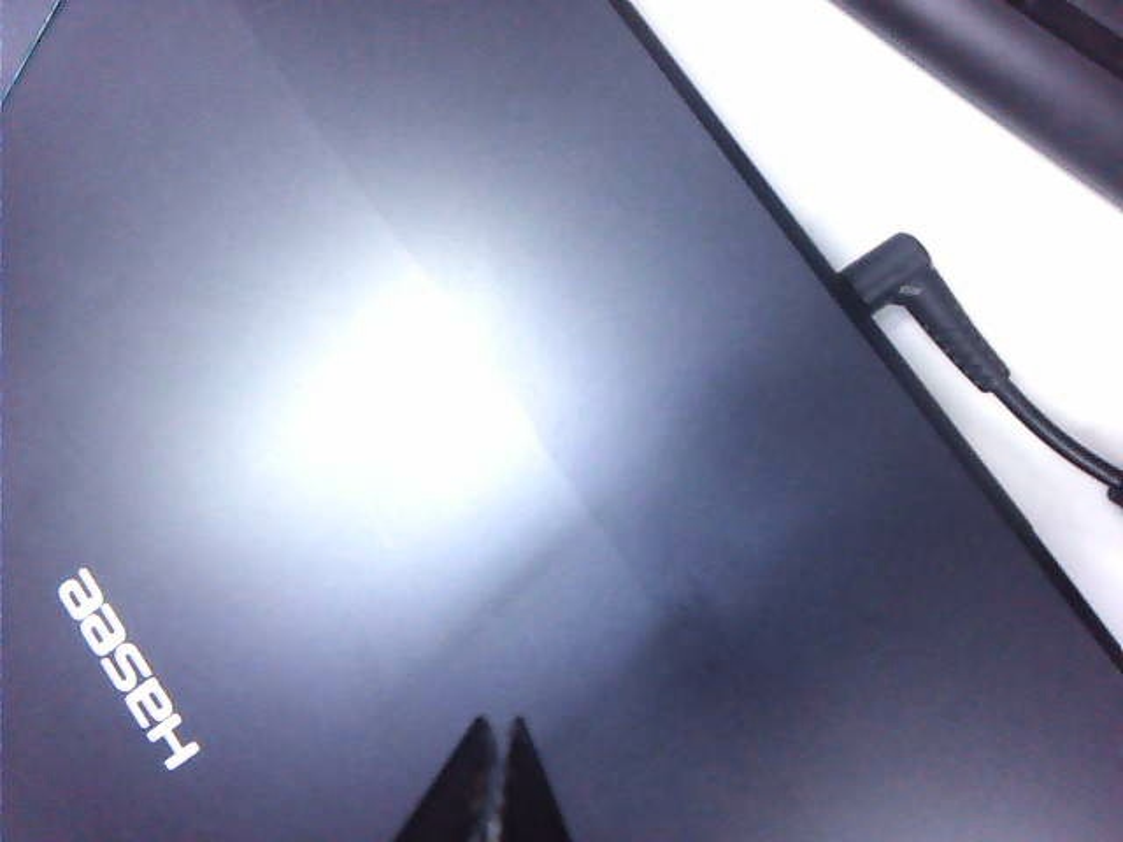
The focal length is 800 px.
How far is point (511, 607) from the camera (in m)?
0.163
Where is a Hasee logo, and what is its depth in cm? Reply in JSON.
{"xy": [150, 706], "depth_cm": 17.8}
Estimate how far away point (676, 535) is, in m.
0.158
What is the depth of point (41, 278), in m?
0.183
